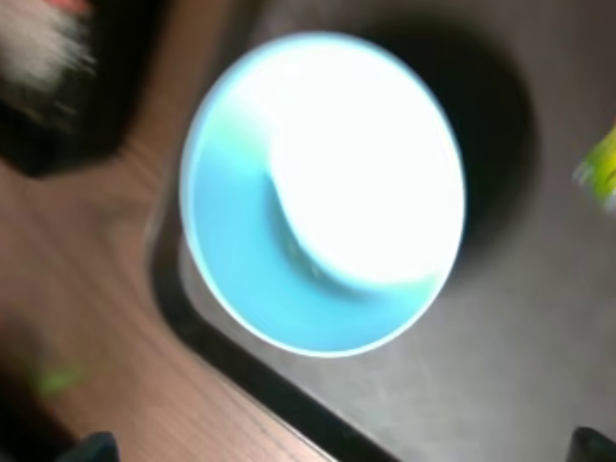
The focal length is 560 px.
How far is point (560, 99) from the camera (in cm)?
21.2
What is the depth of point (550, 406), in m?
0.232
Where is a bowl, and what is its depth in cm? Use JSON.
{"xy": [321, 183], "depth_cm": 25.2}
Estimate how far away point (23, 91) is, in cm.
33.1
